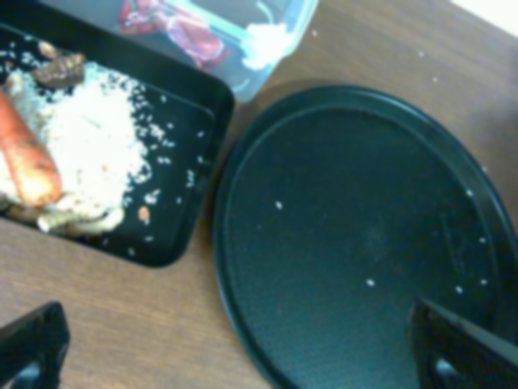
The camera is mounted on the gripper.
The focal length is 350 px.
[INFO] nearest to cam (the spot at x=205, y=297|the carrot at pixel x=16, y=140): carrot at pixel x=16, y=140
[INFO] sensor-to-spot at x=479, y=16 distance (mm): 601
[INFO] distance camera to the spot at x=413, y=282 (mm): 380
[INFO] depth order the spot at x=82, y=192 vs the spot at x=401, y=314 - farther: spot at x=401, y=314
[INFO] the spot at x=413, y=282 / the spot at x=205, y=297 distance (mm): 223
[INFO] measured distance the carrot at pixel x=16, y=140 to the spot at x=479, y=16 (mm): 700
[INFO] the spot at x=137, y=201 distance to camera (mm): 306
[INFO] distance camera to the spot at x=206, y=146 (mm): 347
